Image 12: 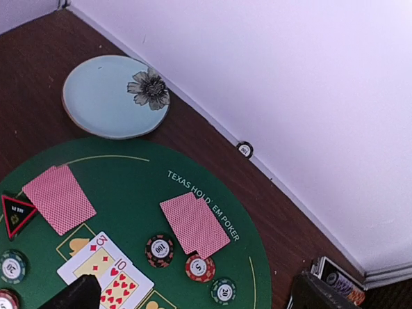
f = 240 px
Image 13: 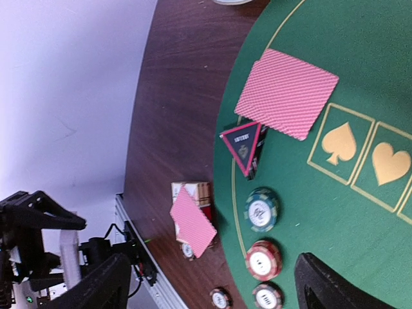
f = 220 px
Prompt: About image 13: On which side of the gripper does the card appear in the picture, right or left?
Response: right

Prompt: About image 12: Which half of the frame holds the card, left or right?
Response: left

